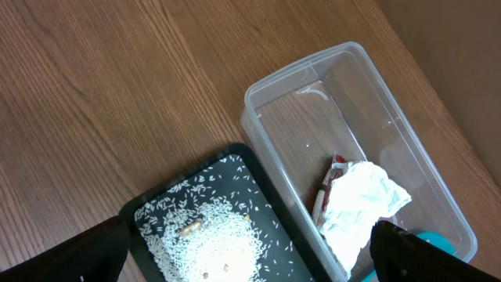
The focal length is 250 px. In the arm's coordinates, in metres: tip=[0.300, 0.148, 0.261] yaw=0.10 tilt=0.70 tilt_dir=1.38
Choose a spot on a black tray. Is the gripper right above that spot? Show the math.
Black tray: pixel (236, 171)
Going straight down, the gripper lands at: (205, 205)
Offset right in the image ~ 0.041 m
Offset up in the image ~ 0.049 m
Image right, in the arm's axes = (cos(yaw), sin(yaw)) = (cos(0.10), sin(0.10)) = (0.995, 0.100)
Image up, in the arm's axes = (-sin(yaw), cos(yaw)) = (-0.100, 0.995)
Move = offset right * image right + offset up * image up = 0.041 * (0.995, 0.100) + 0.049 * (-0.100, 0.995) = (0.036, 0.053) m
Target = tip + move = (0.300, 0.148) + (0.036, 0.053) = (0.336, 0.201) m
Length of the move = sqrt(0.036**2 + 0.053**2) = 0.064 m
Lined up (within 0.02 m)? 0.064 >= 0.02, so no
